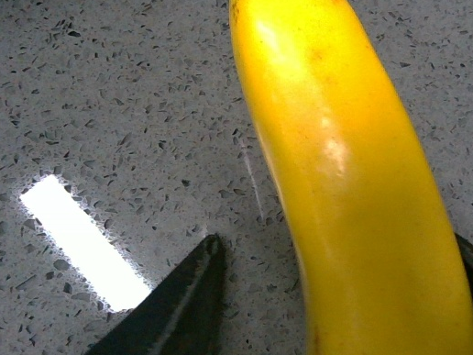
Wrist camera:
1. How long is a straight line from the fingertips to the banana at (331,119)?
3.9 cm.
